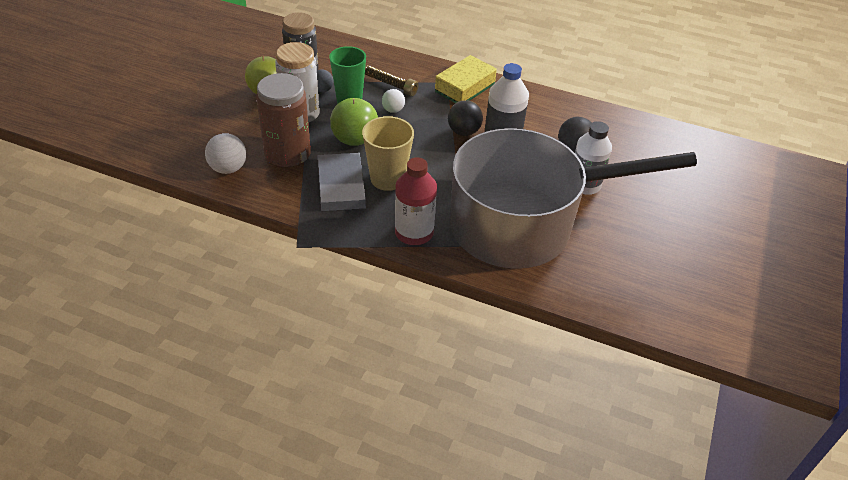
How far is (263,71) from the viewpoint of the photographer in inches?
55.00

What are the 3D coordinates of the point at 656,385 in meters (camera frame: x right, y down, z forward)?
(0.572, 0.358, 1.888)

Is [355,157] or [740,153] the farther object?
[740,153]

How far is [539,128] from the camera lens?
1.415 meters

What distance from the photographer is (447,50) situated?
2.886 meters

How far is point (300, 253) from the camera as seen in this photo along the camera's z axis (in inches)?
84.35

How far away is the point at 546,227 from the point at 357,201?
313 millimetres

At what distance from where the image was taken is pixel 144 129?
136.6 centimetres

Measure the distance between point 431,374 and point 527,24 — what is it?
66.95 inches

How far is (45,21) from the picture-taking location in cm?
159.7

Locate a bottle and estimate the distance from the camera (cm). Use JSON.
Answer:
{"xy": [594, 152], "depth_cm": 123.3}

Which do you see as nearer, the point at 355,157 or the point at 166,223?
the point at 355,157

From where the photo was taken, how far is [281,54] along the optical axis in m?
1.310

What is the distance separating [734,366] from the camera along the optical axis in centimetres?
106.2

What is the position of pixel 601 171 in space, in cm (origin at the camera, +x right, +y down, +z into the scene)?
(26.8, -10.3, 115.8)

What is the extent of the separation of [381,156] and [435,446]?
0.810m

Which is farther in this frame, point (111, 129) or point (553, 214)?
point (111, 129)

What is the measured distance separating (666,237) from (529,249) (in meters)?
0.250

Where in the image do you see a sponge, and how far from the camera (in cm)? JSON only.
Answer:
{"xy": [465, 79], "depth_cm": 144.9}
